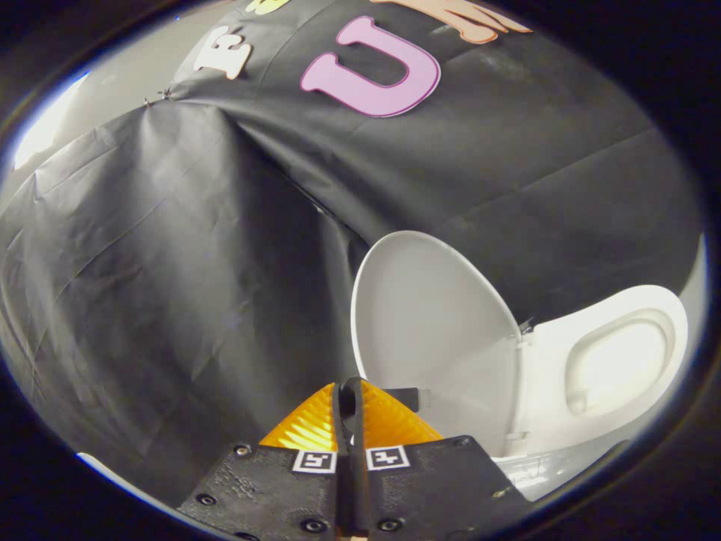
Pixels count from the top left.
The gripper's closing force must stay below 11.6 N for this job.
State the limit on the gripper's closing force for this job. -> The closing force must stay below 11.6 N.
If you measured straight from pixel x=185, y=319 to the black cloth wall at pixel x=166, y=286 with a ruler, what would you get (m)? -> 0.090
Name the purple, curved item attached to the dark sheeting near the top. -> A letter U cut-out
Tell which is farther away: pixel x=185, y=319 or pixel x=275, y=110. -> pixel x=275, y=110
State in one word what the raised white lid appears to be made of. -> Plastic
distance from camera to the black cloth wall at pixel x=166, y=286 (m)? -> 0.362
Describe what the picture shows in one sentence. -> A gripper with yellow-orange fingers is in front of a white toilet with its lid up, against black sheeting decorated with colourful cut-out letters.
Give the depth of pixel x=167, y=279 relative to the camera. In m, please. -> 0.367
